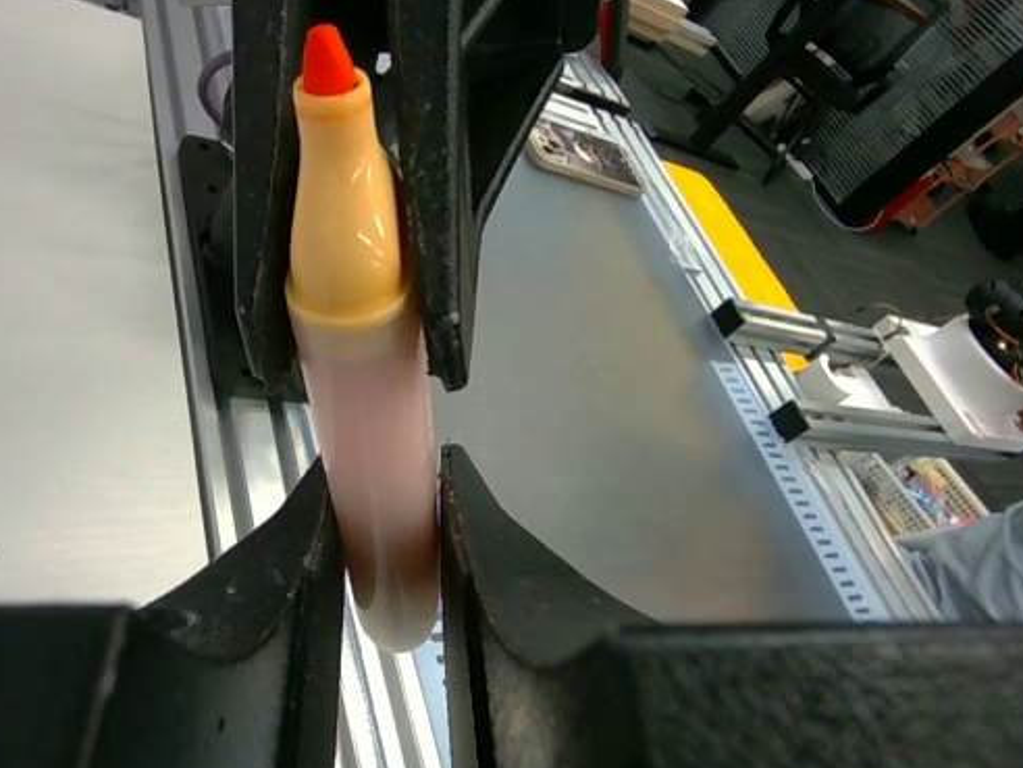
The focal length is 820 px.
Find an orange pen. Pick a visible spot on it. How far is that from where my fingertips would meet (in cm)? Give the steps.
Where the fingertips would meet: pixel (389, 465), depth ≈ 14.9 cm
Orange pen: pixel (348, 288), depth ≈ 8.1 cm
Ahead = object depth − fingertip depth = 8.1 − 14.9 = -6.8 cm
Right of the fingertips ≈ -0.3 cm
Down from the fingertips ≈ -2.6 cm
Total distance = √(ahead² + right² + down²) = √((-6.8)² + (-0.3)² + (-2.6)²) = 7.3 cm
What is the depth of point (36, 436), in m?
0.364
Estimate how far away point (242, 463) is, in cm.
41.0
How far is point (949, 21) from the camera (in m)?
3.718
